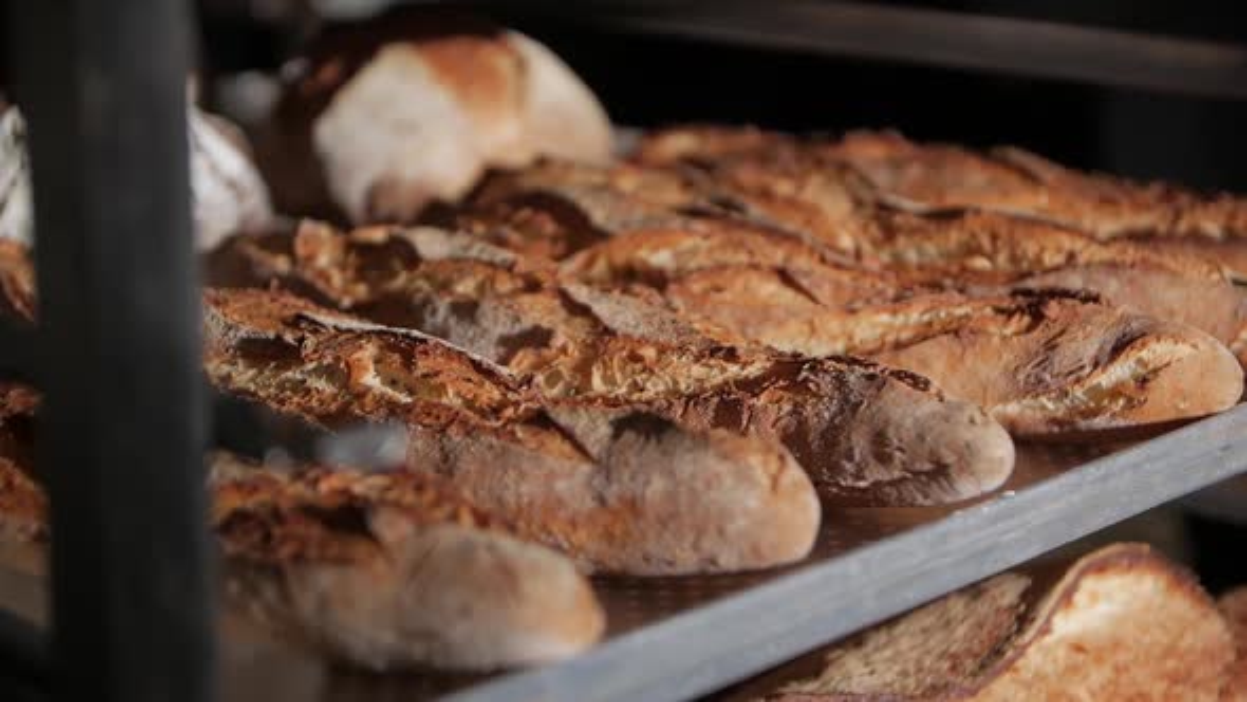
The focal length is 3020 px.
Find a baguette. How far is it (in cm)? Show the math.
Pixel: (652, 358)
Endpoints: (239, 244), (1007, 472)
Apparent size = √((1007 − 239)² + (472 − 244)²) = 801 px
Actual size ≈ 36.0 cm
Distance from the camera = focal length × actual size / apparent size = 3020 × 36.0 / 801 = 135.7 cm
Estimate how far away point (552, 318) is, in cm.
143.1
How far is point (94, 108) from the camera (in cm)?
98.5
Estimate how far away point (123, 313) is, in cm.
100.5
